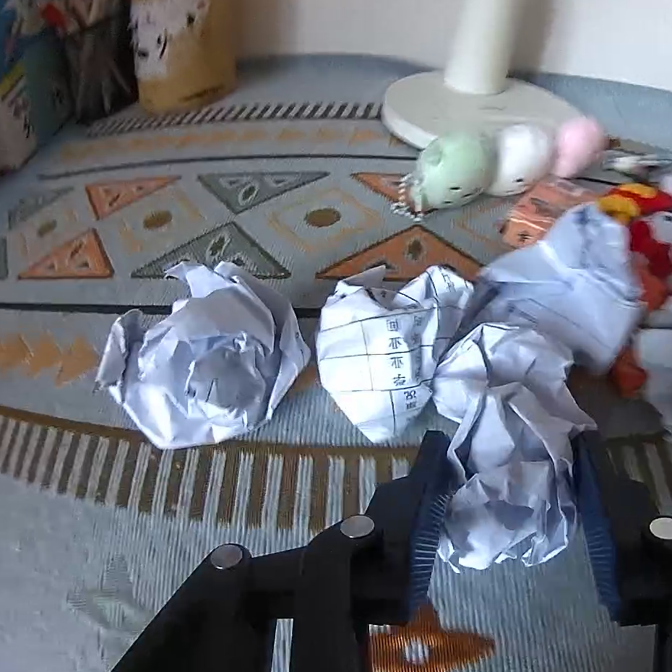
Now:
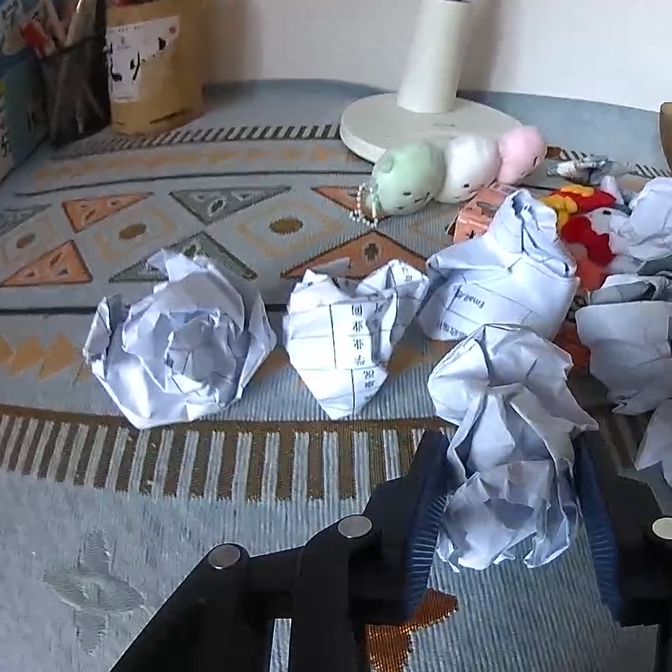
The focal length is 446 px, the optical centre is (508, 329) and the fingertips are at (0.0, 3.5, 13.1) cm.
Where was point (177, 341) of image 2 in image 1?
[199, 370]
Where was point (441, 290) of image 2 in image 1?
[492, 304]
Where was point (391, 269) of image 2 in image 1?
[431, 276]
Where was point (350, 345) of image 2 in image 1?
[387, 364]
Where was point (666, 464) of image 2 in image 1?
out of view
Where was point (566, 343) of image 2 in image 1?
[622, 364]
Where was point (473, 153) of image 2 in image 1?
[528, 146]
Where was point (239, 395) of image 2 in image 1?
[269, 416]
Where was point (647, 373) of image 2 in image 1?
out of view
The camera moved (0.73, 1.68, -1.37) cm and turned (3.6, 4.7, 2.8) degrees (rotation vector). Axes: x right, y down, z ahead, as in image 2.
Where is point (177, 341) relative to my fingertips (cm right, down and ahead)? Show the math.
In image 1: (199, 370)
Lens distortion: too large to triangulate
Depth ≈ 9.9 cm
Right of the camera ≈ -9.3 cm
Down from the camera ≈ 0.3 cm
Offset = (right, down, depth) − fingertips = (-9.3, 0.3, 9.9) − (0.0, 3.5, 13.1) = (-9.3, -3.2, -3.2) cm
Would the fingertips close on that exact spot? no
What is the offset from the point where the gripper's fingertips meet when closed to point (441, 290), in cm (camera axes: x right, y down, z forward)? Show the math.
In image 1: (492, 304)
Lens distortion: small
With the camera's turn undone = (492, 304) rotated by (-3.6, -4.7, -2.8) degrees = (455, 334)
Shift in y = 334 − 290 = 44 px
Pixels from centre = 334 − 329 = 5 px
Depth = (focal length × move down − pixels from centre × move ahead) / shift = (446 × 1.68 − 5 × (-1.37)) / 44 = (749.28 − (-6.85)) / 44 = 756.13 / 44 = 17.2 cm
Right of the camera = (x − centre x) × depth / focal length = (441 − 508) × 17.2 / 446 = -2.6 cm
Down from the camera = (y − centre y) × depth / focal length = (290 − 329) × 17.2 / 446 = -1.5 cm
Offset = (right, down, depth) − fingertips = (-2.6, -1.5, 17.2) − (0.0, 3.5, 13.1) = (-2.6, -5.0, 4.1) cm
Would the fingertips close on that exact spot? no
